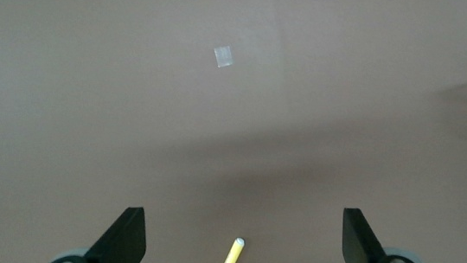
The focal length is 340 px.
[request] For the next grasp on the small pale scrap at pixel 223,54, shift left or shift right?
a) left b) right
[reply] a) left
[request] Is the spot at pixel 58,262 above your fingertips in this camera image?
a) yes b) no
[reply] b) no
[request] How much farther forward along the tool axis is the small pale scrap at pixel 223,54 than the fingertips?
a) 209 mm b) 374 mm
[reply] b) 374 mm
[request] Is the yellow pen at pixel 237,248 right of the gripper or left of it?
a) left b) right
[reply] a) left
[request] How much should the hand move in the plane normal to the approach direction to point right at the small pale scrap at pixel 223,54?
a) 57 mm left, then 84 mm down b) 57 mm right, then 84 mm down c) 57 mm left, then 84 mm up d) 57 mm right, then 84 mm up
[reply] c) 57 mm left, then 84 mm up
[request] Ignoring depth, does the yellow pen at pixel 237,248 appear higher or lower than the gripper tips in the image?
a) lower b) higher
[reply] a) lower
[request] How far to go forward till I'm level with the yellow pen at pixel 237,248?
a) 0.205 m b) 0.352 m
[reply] b) 0.352 m
